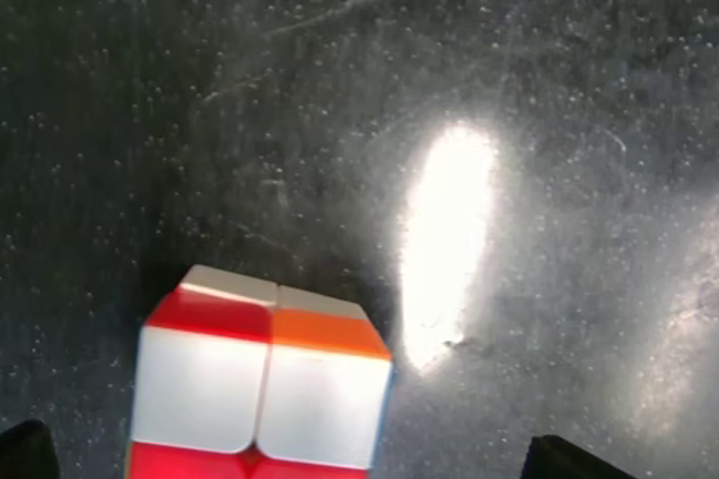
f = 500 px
Q: Hey, quick question: would the block seen at (203, 346) be too wide for the gripper if the fingers open to 64 mm? Yes or no?
A: no
Q: State which way the block seen at (203, 346) must move sideways for it to be horizontally centred in the photo.
A: right
